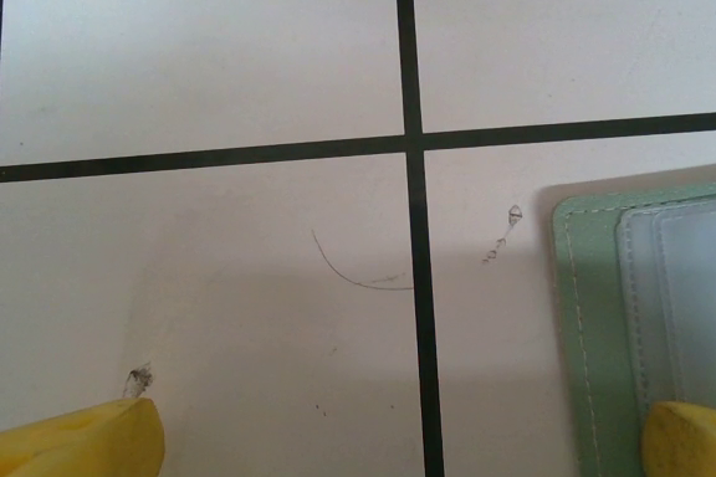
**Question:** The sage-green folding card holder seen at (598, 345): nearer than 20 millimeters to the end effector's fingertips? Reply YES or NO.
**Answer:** NO

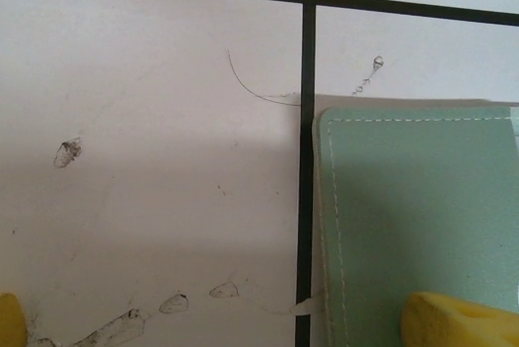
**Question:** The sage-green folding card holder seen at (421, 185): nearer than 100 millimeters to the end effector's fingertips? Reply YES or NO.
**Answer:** YES

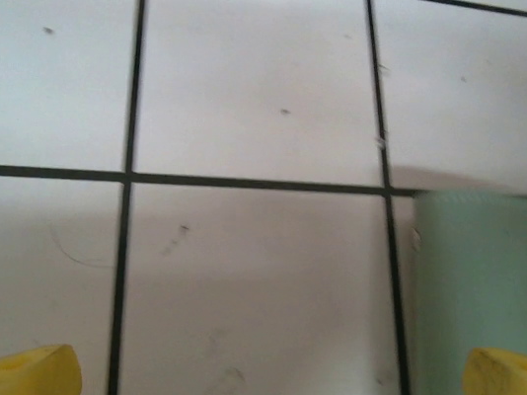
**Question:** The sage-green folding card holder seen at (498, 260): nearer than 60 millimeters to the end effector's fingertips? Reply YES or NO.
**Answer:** NO

